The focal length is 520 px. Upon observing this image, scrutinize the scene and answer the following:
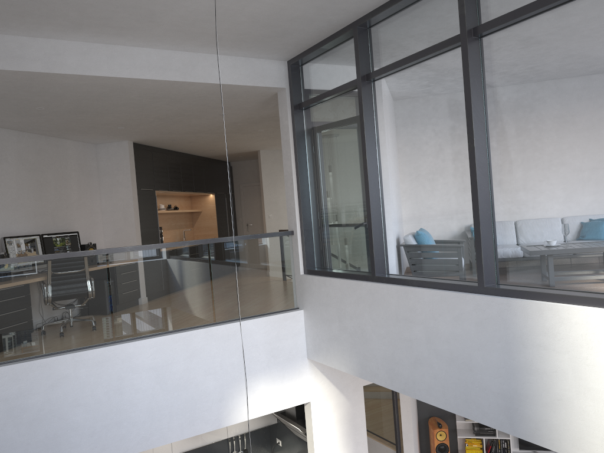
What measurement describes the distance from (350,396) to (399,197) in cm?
279

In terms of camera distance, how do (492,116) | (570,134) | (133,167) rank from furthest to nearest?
(133,167) > (492,116) > (570,134)

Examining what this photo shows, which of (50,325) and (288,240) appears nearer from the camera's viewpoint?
(50,325)

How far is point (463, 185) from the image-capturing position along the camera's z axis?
13.1ft

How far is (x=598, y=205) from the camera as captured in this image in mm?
3135

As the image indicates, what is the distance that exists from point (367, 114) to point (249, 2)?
4.62 feet

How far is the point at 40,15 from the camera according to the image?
13.5ft

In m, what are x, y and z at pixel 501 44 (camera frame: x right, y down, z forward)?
(1.38, -1.26, 3.62)

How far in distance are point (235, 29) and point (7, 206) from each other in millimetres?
4119

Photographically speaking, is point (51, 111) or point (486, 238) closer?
point (486, 238)

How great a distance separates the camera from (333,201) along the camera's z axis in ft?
18.1

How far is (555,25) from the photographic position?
327cm

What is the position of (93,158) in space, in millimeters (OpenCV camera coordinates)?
(-3432, -1112, 8611)

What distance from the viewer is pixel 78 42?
4751mm

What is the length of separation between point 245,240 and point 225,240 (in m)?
0.24

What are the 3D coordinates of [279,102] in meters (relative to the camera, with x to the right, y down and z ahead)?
(-0.26, -1.42, 6.01)

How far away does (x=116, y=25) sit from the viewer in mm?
4445

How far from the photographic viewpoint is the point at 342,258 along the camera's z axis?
5466mm

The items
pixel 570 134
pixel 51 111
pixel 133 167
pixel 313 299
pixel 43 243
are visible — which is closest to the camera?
pixel 570 134

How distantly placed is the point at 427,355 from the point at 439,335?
0.76 ft

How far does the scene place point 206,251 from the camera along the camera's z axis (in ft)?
17.9

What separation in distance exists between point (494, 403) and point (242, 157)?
9321mm

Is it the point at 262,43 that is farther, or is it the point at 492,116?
the point at 262,43
